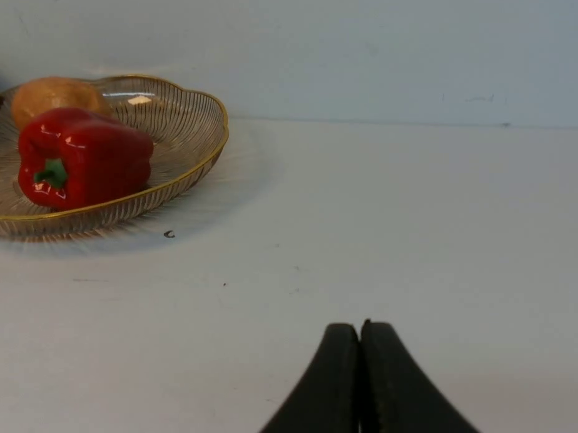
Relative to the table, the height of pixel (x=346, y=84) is 1.4 inches.
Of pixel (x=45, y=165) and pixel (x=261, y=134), pixel (x=45, y=165) is higher.
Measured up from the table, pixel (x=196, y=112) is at 0.9 inches.
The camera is 8.8 inches above the table.
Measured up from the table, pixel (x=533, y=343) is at 0.0 inches.
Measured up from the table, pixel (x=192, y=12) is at 3.7 inches.
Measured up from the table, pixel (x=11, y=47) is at 2.3 inches.
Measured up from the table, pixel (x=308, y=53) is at 2.5 inches.
